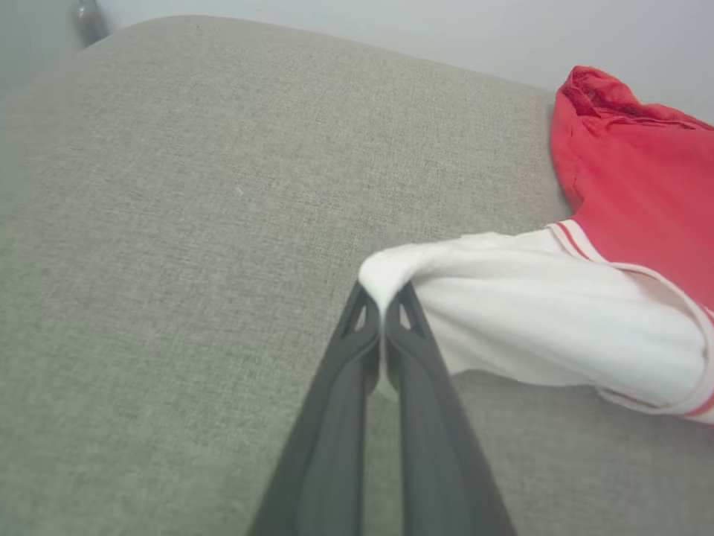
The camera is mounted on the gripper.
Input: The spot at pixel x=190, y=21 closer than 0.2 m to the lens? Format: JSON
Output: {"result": false}
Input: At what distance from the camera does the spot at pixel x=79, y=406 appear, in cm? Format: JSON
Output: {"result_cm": 13.6}
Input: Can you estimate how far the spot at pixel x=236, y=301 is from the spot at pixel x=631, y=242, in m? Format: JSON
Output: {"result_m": 0.212}
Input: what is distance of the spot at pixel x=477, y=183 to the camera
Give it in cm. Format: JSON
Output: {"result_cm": 22.0}
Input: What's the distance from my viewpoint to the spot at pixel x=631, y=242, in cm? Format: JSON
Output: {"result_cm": 19.2}
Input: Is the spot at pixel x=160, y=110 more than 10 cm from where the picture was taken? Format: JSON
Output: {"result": true}
